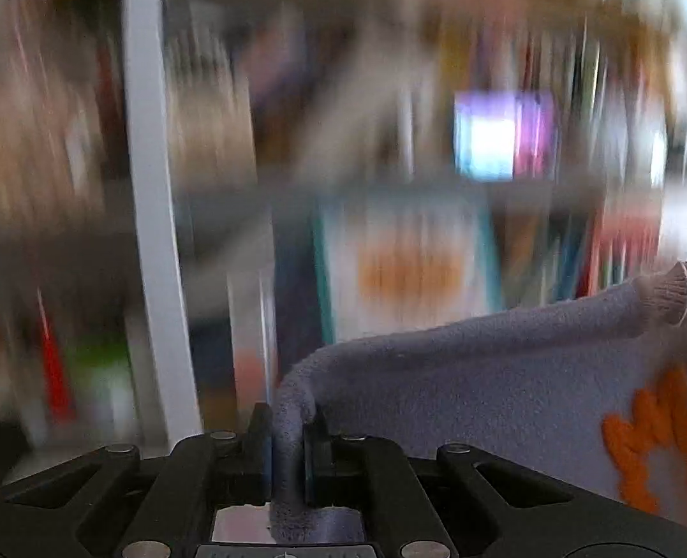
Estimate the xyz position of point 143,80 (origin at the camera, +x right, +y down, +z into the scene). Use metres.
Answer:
(-0.203, -0.210, 0.437)

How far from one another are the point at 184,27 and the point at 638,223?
78.1cm

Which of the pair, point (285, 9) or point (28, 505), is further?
point (285, 9)

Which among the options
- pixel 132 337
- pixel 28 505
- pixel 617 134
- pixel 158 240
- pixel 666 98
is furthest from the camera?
pixel 666 98

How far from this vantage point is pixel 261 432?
0.104 m

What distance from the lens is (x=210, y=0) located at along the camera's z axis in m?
0.546

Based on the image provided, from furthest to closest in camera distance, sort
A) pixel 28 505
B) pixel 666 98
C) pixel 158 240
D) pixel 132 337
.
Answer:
pixel 666 98
pixel 132 337
pixel 158 240
pixel 28 505

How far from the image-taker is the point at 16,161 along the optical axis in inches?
16.13

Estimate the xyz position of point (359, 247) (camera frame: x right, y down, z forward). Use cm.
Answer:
(1.9, -3.7, 57.2)

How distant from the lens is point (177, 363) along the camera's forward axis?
1.569 feet

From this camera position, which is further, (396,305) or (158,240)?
(396,305)

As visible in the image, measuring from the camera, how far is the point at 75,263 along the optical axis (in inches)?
26.30

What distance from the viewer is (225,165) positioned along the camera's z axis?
0.492 meters

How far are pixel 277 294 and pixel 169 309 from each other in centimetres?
14.9

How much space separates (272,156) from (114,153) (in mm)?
187

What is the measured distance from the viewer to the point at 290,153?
0.553 m

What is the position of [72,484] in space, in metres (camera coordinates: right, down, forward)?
(-0.049, 0.038, 0.071)

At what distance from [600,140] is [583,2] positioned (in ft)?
0.754

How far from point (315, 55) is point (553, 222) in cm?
43.8

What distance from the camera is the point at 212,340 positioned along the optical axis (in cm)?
54.5

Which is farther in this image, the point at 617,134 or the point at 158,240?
the point at 617,134

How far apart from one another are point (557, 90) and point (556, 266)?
0.267 metres

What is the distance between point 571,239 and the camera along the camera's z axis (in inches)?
27.93
